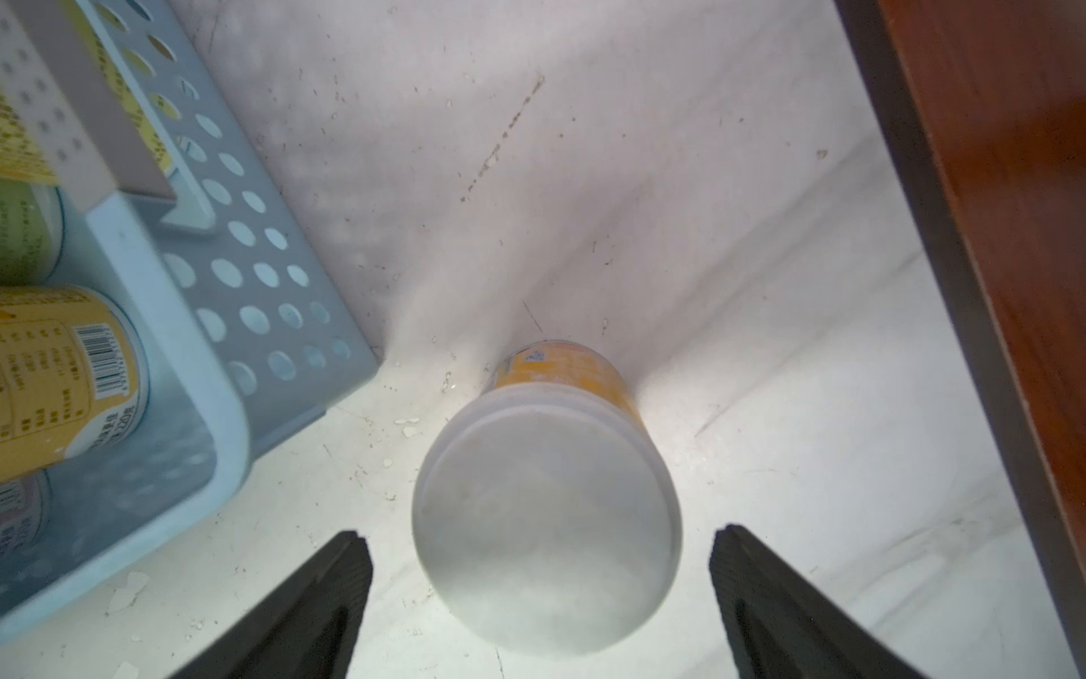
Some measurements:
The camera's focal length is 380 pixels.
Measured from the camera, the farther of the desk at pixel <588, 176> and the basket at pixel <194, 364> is the desk.
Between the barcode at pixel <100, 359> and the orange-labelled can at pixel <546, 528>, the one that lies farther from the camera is the barcode.
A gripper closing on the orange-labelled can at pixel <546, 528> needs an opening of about 66 mm.
